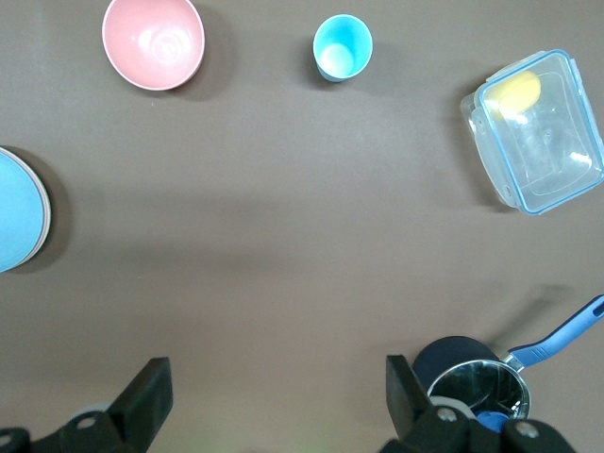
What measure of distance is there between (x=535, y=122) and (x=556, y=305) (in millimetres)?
327

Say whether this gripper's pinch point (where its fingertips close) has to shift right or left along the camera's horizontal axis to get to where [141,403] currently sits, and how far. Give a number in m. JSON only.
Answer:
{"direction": "left", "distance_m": 0.044}

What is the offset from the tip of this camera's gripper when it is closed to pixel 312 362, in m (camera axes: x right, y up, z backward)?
(0.026, -0.179, -0.482)

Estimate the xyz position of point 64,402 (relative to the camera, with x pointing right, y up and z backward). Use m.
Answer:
(-0.430, -0.313, -0.649)

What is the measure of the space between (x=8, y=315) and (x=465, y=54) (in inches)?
33.73

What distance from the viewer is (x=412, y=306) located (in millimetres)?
630

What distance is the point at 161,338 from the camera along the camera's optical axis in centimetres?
63.0

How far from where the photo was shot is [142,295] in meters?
0.615

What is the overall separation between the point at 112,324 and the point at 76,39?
0.454 meters

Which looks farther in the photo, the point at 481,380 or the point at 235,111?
the point at 481,380

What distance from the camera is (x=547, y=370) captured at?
657 millimetres

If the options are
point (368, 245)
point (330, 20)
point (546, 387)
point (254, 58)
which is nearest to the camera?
point (330, 20)

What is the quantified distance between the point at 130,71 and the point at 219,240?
0.282 m

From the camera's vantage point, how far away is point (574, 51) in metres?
0.554

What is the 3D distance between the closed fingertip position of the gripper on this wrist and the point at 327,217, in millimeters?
441

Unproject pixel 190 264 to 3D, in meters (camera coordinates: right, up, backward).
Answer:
(-0.190, -0.061, -0.606)

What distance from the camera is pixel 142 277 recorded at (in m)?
0.609

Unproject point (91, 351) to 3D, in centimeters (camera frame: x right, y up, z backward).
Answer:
(-37.2, -21.6, -63.1)

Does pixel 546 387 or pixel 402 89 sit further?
pixel 546 387

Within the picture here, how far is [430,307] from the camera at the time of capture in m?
0.631

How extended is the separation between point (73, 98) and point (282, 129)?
12.72 inches

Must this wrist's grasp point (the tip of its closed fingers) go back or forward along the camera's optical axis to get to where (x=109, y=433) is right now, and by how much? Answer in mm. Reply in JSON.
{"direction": "back", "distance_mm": 65}

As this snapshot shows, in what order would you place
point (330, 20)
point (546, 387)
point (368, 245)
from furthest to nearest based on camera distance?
1. point (546, 387)
2. point (368, 245)
3. point (330, 20)

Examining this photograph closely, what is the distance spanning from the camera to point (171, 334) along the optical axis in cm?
62.9

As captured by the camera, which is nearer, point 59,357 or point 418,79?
point 418,79

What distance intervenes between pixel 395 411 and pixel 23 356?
2.417ft

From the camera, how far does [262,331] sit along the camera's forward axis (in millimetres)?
632
